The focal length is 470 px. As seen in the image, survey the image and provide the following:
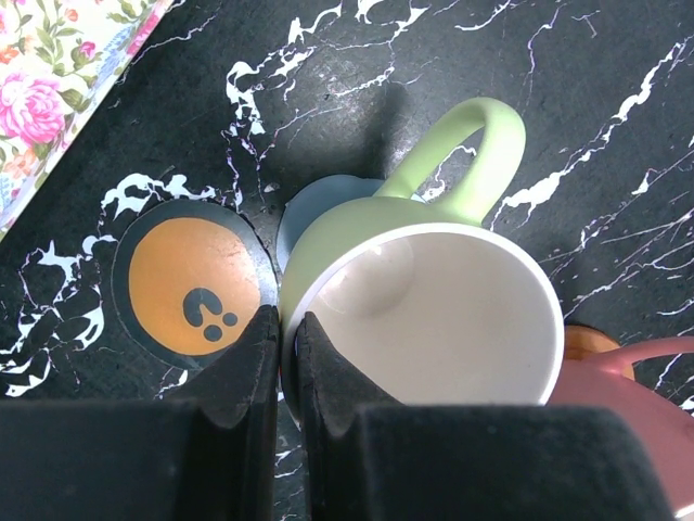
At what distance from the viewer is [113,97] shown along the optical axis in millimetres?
194

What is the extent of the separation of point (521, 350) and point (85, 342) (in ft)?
0.680

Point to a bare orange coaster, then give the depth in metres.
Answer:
(192,284), 0.229 metres

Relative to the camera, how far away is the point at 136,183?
208 millimetres

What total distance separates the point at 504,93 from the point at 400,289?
0.329ft

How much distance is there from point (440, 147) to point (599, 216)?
126 mm

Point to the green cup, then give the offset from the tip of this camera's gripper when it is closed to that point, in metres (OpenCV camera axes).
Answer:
(419, 292), offset (0.048, -0.006, 0.050)

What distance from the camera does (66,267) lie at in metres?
0.216

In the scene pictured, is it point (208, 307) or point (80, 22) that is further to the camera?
point (208, 307)

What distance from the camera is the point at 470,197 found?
13.8cm

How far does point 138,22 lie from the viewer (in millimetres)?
183

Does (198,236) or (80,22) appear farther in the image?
(198,236)

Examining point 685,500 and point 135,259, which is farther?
point 135,259

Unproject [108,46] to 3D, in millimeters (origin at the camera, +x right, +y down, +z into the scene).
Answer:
(-98, -89, 184)

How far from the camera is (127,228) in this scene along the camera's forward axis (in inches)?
8.43

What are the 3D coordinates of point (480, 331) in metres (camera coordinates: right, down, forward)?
(0.046, 0.025, 0.168)

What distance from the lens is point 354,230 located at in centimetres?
13.7

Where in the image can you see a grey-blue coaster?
[310,211]

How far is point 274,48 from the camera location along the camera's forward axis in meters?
0.198

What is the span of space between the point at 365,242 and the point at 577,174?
0.523ft
